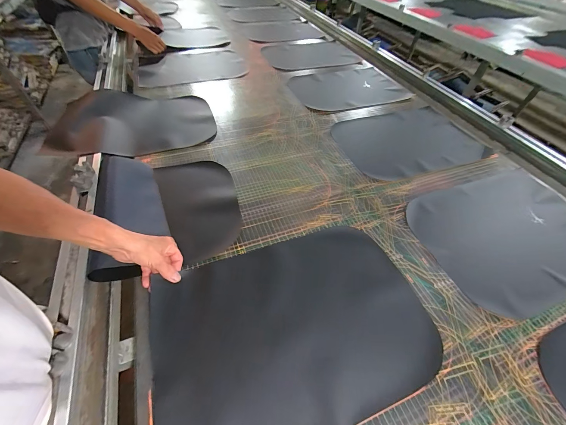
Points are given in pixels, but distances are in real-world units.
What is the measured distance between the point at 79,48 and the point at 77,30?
0.291ft

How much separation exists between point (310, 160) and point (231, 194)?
0.257m

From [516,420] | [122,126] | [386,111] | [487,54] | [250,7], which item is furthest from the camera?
[250,7]

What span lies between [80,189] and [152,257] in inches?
11.98

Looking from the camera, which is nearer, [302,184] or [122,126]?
[302,184]

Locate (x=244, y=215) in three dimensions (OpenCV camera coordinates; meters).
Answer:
(-0.093, 0.008, 0.600)

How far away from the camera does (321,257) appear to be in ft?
1.739

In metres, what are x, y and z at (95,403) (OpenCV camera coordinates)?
(-0.274, 0.279, 0.363)

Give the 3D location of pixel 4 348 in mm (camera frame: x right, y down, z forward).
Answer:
(-276, 134, 246)

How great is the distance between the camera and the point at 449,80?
81.75 inches

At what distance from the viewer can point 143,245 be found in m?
0.434

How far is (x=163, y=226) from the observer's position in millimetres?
575

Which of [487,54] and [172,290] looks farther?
[487,54]

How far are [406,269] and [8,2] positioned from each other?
288.2 cm

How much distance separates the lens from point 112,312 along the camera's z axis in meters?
0.462

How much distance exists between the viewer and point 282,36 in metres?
1.369

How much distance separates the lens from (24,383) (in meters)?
0.270

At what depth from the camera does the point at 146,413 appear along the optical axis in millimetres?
361

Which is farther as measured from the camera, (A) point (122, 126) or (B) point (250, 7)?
(B) point (250, 7)

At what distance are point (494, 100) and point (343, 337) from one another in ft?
7.945

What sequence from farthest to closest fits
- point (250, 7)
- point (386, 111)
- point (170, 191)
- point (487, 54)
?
point (250, 7) → point (487, 54) → point (386, 111) → point (170, 191)

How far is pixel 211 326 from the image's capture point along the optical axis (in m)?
0.486

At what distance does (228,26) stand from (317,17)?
57.4 centimetres
